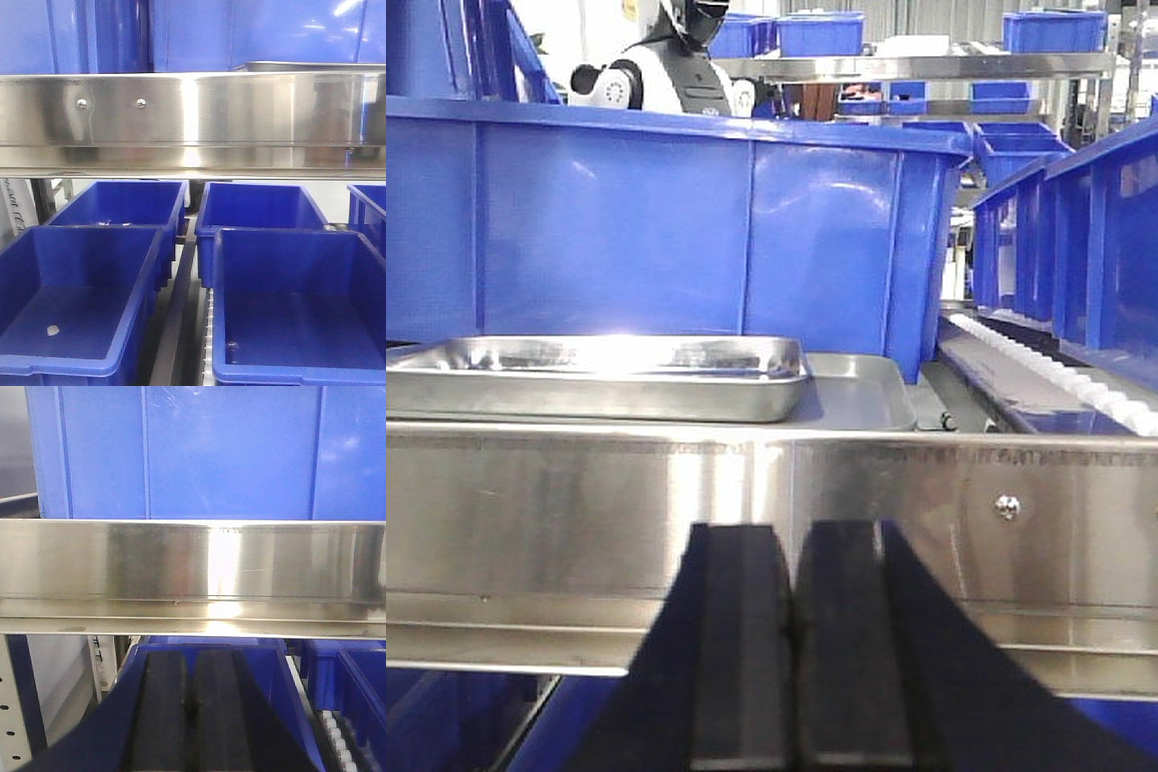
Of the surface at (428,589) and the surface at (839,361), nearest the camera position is the surface at (428,589).
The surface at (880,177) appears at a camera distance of 54.7 centimetres.
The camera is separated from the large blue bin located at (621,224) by 55.1 centimetres.
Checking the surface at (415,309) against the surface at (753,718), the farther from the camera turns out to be the surface at (415,309).
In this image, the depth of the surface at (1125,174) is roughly 57.1 centimetres.
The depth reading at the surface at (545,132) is 54.0 centimetres.
